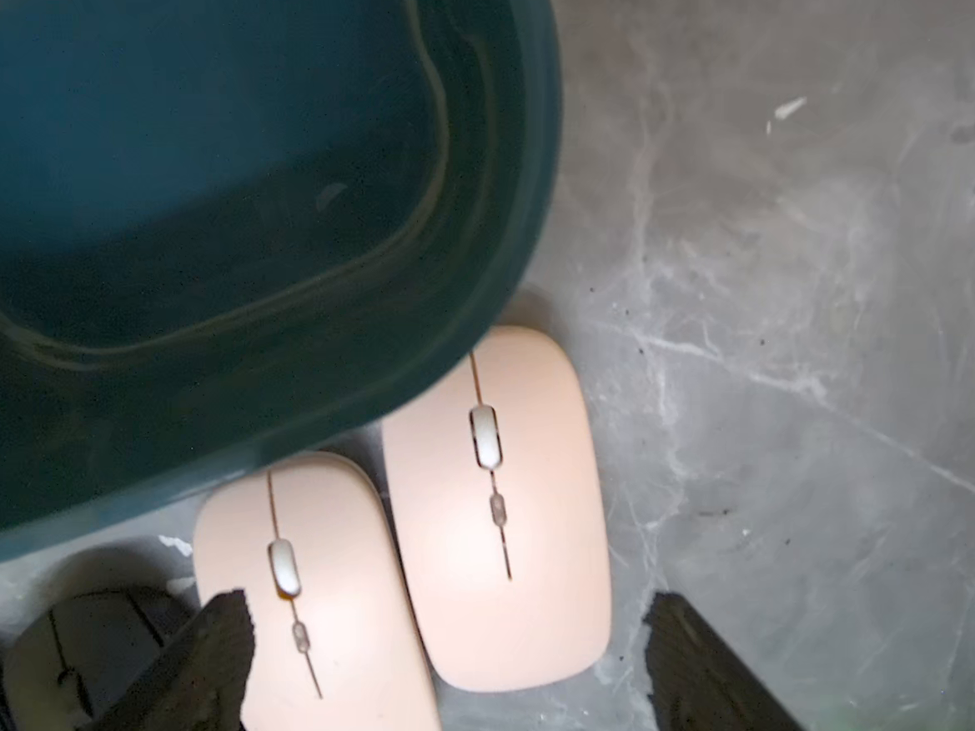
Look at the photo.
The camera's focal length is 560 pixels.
Query: Tell me whether the teal box seen at (138, 191) sits left of the fingers.
A: No B: Yes
Result: B
Query: Camera distance of the teal box seen at (138, 191)?
A: 9.1 centimeters B: 39.3 centimeters C: 14.8 centimeters D: 24.1 centimeters
Result: C
